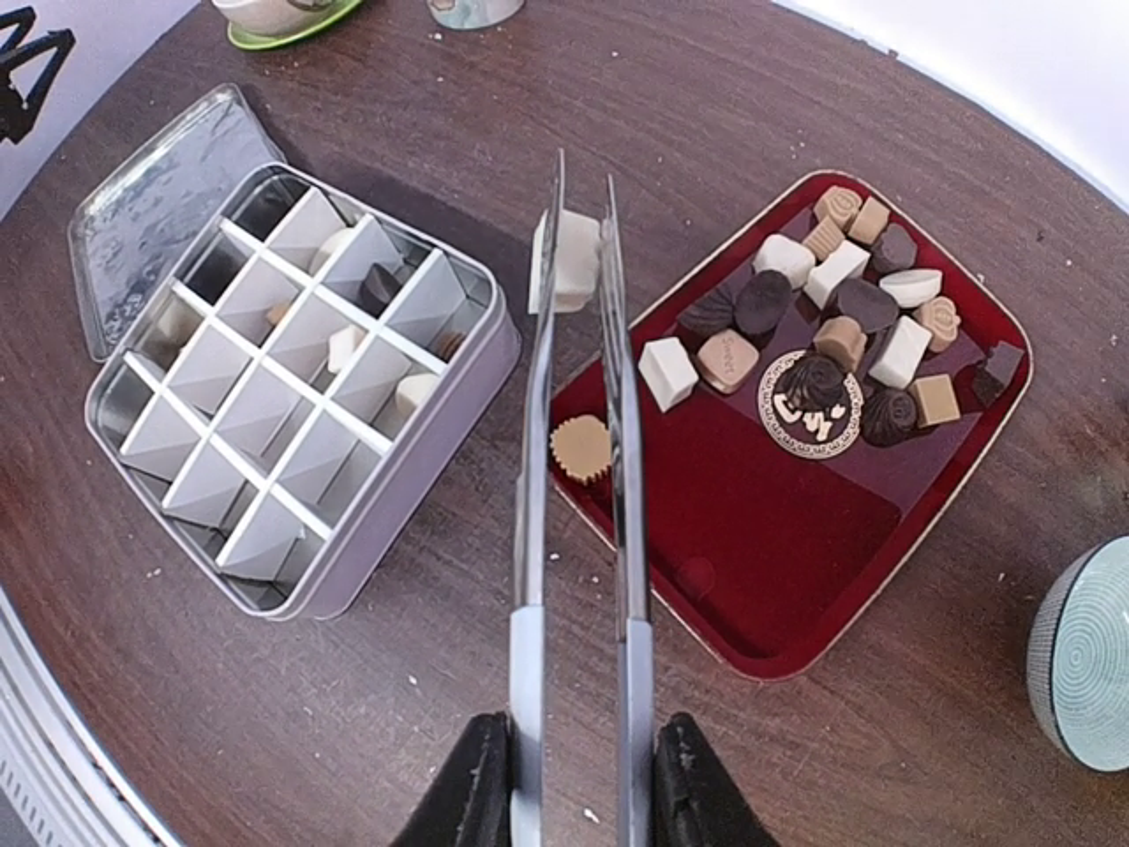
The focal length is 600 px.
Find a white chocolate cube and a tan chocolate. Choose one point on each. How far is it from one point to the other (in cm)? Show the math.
White chocolate cube: at (667, 371), depth ≈ 26.4 cm
Tan chocolate: at (935, 396), depth ≈ 25.7 cm
Offset in the image plane ≈ 13.6 cm
Depth offset = 26.4 - 25.7 = 0.7 cm
Straight-line distance = √(offset in the image plane² + depth offset²) = √(13.6² + 0.7²) = 13.6 cm
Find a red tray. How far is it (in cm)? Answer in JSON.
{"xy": [773, 546], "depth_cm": 26.2}
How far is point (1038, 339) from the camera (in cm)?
28.1
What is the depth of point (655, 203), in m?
0.32
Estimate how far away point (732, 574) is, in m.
0.26
